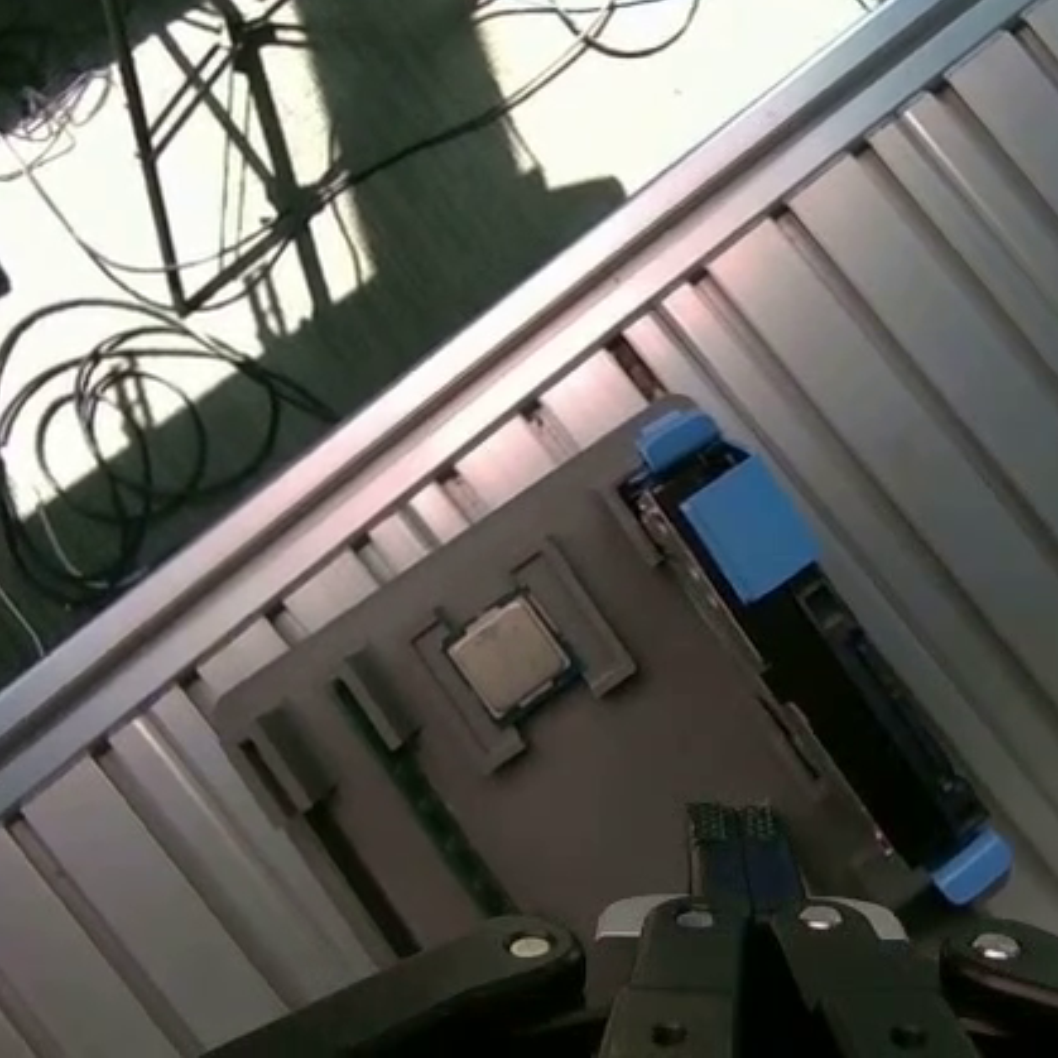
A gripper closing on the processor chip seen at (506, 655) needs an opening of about 3.3 cm.
